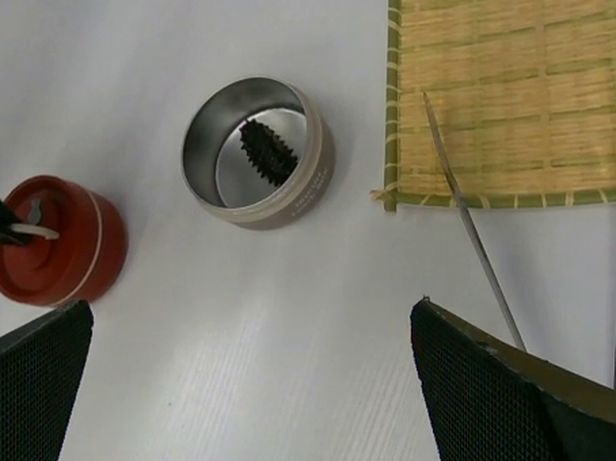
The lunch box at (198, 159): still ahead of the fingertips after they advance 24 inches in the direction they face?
No
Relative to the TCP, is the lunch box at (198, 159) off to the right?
No
